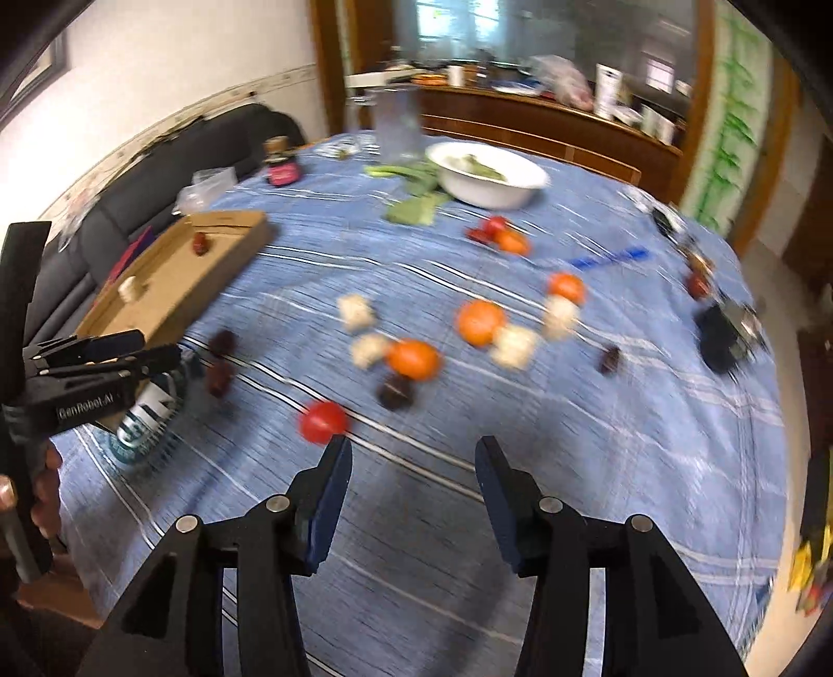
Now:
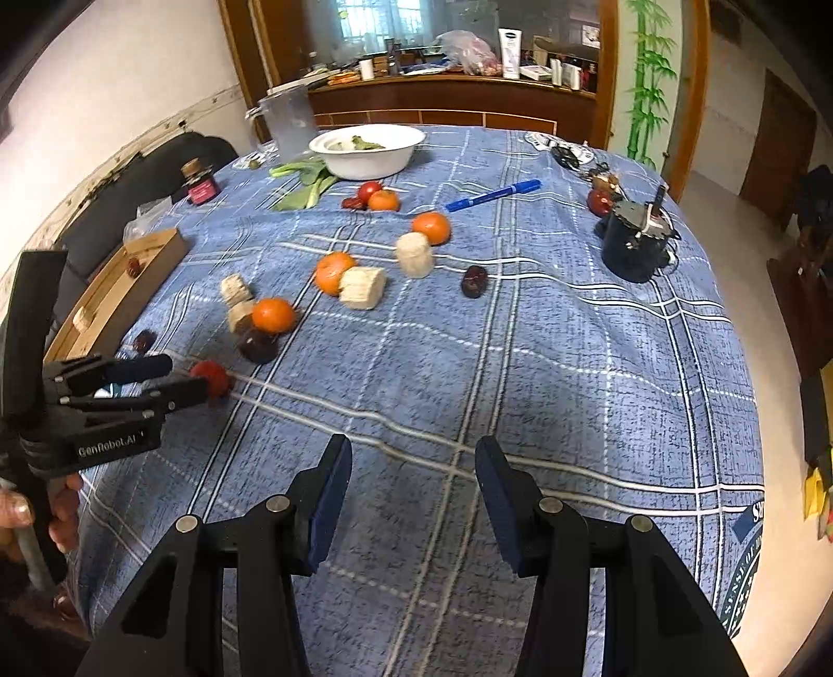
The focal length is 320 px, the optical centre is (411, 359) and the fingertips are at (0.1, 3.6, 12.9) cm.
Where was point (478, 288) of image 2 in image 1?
[613, 368]
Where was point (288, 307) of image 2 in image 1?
[434, 354]
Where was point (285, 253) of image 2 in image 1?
[407, 278]
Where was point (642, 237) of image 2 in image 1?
[739, 341]
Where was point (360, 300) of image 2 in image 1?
[512, 362]
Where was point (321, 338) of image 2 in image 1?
[466, 394]
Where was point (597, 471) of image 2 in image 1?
[681, 544]
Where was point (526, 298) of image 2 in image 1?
[647, 383]
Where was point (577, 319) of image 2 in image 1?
[682, 409]
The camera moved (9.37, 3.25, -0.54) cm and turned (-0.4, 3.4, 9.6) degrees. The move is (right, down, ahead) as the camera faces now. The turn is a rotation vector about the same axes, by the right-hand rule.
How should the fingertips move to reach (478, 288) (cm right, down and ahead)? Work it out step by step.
In image 1: (613, 368)
Lens distortion: too large to triangulate
Depth ≈ 22.5 cm
Right of the camera ≈ 4.9 cm
Down from the camera ≈ -5.1 cm
From the fingertips = (right, down, depth) − fingertips = (4.9, -5.1, 22.5) − (0.1, 3.6, 12.9) = (4.8, -8.7, 9.6) cm
Would the fingertips close on that exact spot? no
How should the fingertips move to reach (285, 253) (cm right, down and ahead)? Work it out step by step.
In image 1: (407, 278)
Lens distortion: too large to triangulate
Depth ≈ 28.2 cm
Right of the camera ≈ -12.3 cm
Down from the camera ≈ -10.2 cm
From the fingertips = (right, down, depth) − fingertips = (-12.3, -10.2, 28.2) − (0.1, 3.6, 12.9) = (-12.4, -13.8, 15.3) cm
Would the fingertips close on that exact spot? no
